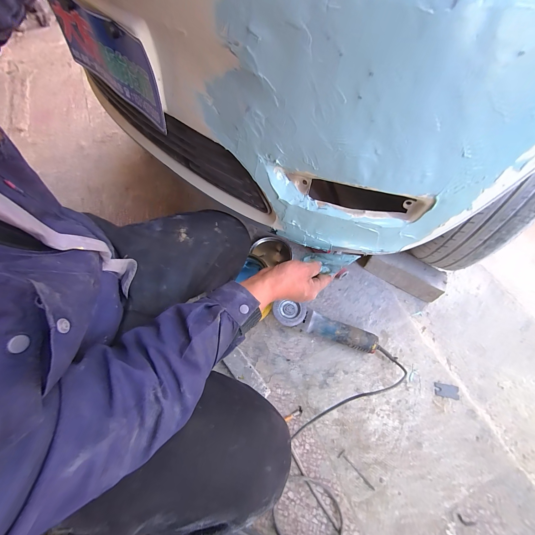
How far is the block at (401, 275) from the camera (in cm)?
76.2
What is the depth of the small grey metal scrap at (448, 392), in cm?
63.7
